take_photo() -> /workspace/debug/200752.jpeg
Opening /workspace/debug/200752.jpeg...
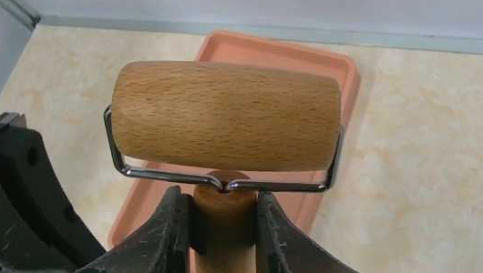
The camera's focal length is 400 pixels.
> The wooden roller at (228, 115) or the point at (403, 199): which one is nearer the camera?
the wooden roller at (228, 115)
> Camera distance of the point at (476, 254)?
about 40.9 cm
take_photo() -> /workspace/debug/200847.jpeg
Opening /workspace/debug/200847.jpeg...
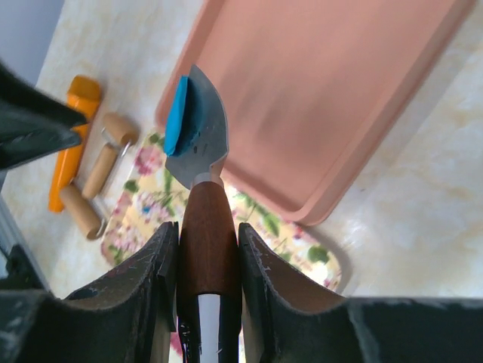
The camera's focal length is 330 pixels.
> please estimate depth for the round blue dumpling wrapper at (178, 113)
about 23.7 cm
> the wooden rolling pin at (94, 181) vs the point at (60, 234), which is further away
the point at (60, 234)
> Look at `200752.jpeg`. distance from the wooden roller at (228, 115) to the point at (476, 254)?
about 41.1 cm
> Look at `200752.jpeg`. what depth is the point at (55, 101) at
about 68.4 cm
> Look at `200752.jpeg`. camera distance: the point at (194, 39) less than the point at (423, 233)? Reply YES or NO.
NO
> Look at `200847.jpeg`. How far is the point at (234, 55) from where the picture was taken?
about 35.8 cm
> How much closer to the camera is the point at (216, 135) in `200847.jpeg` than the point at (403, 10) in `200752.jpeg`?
29.5 cm
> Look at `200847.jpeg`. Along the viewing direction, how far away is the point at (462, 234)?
about 25.7 cm
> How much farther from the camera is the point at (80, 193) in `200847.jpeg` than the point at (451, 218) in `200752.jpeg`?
7.9 cm
